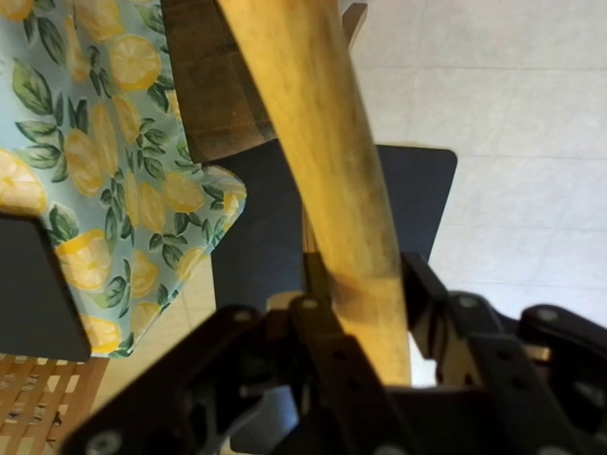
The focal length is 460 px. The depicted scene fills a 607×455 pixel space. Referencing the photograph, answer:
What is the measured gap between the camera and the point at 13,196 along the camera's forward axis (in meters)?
0.435

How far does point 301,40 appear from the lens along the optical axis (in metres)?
0.116

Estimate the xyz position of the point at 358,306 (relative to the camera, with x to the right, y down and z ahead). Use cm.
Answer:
(1.8, 2.6, 15.6)

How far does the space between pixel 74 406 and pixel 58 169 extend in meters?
0.771

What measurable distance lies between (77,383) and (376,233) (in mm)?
1090

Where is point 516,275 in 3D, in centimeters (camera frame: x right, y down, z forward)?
(66.3, 14.9, 148.0)

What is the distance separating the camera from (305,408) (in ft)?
0.354

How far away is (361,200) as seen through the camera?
5.54 inches

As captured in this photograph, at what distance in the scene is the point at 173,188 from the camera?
0.701 meters

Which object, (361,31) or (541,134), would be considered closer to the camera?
(361,31)

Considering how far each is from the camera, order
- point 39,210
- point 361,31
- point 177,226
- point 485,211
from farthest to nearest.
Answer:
point 485,211 > point 361,31 > point 177,226 > point 39,210

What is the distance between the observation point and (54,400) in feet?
3.335

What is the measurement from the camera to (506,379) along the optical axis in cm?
9.1

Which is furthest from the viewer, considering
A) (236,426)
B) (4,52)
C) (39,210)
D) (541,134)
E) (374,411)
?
(541,134)

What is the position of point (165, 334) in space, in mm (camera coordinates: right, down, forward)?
(-568, 443, 1885)

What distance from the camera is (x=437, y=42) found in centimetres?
106.2

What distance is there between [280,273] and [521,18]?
977mm

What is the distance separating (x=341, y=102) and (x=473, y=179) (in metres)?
1.239

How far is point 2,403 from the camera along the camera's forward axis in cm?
100.9

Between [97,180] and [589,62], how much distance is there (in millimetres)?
1086

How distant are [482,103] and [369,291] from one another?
1.121 metres

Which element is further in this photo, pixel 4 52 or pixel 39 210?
pixel 39 210

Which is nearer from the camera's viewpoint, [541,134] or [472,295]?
[472,295]
